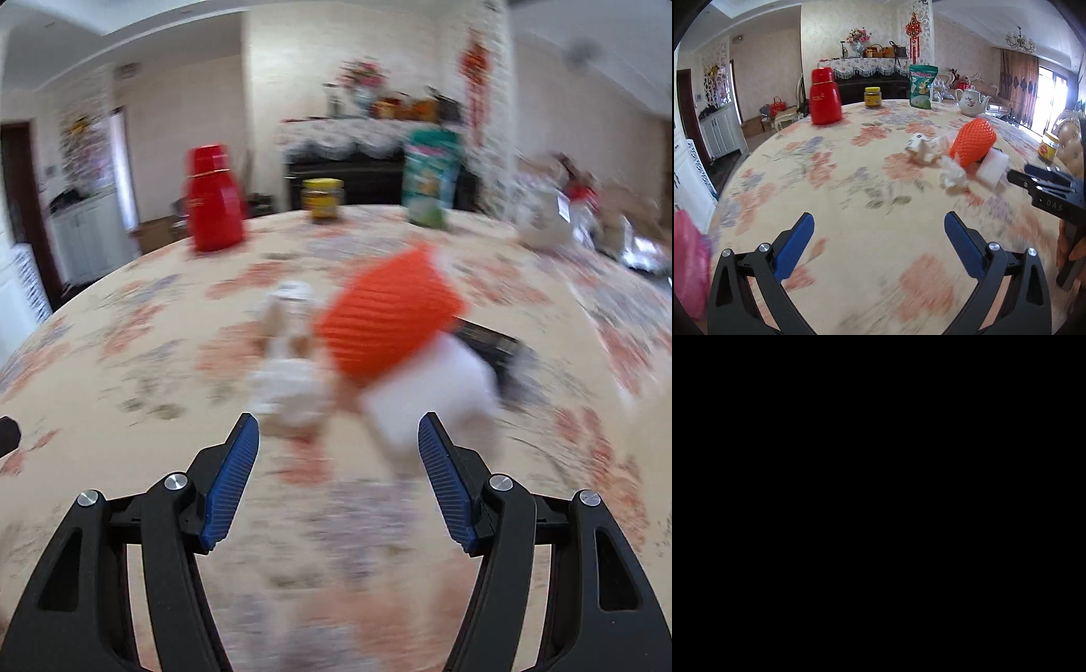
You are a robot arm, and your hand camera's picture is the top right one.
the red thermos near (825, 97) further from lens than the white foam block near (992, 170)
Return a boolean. true
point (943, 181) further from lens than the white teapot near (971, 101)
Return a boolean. false
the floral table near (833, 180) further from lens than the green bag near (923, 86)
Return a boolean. false
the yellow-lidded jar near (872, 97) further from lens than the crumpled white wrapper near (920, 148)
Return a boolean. true
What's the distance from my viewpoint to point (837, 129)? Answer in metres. The camera is 0.548 metres from point (837, 129).
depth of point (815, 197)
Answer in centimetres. The camera is 27.1 centimetres from point (815, 197).
